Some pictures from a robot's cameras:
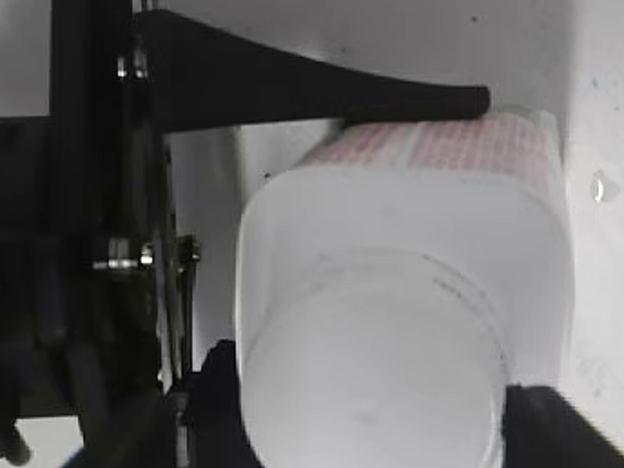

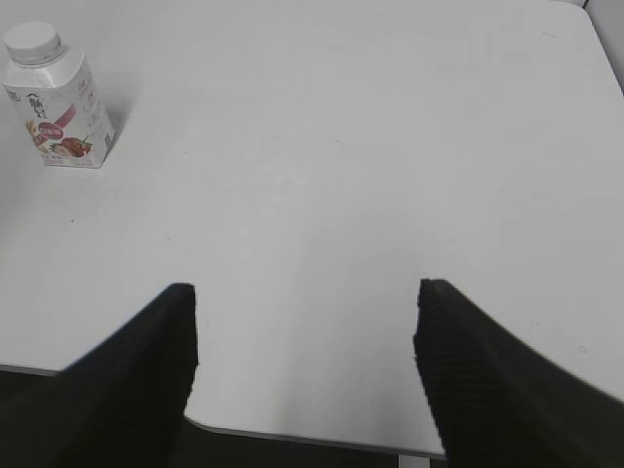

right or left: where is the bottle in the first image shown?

right

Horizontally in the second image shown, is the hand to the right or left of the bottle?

right

